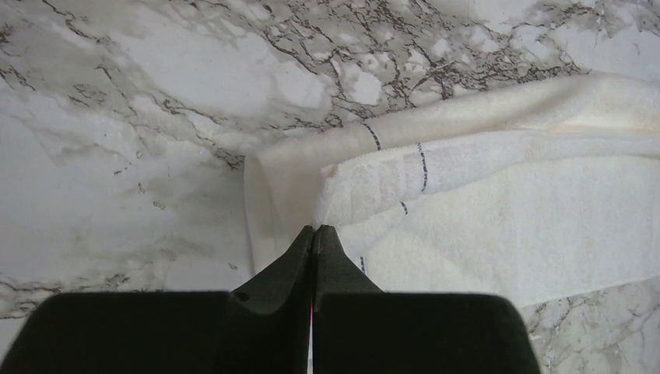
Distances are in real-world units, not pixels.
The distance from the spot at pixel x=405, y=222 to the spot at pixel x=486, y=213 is 7.5 cm.
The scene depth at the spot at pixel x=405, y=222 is 23.9 cm.
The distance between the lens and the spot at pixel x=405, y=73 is 23.2 cm.
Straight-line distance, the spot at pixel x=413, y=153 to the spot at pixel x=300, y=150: 6.6 cm.
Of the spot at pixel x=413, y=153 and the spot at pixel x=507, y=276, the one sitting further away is the spot at pixel x=507, y=276.
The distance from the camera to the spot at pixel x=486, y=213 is 26.6 cm.
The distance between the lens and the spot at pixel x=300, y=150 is 20.2 cm.
